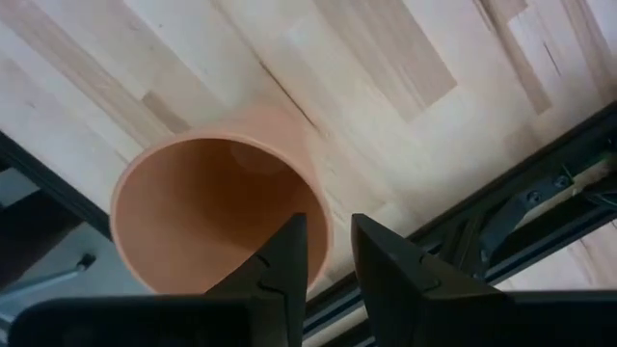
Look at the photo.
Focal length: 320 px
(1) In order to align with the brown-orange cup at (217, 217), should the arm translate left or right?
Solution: In this image, the brown-orange cup at (217, 217) sits on the gripper's left.
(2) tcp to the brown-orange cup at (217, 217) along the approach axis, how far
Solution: Depth-wise, along the approach, the brown-orange cup at (217, 217) lies in front of the fingers by 68 mm.
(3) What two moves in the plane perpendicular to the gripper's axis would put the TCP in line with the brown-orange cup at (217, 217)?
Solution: The alignment correction needed for the brown-orange cup at (217, 217) in the gripper's own frame is 63 mm left and 34 mm down.
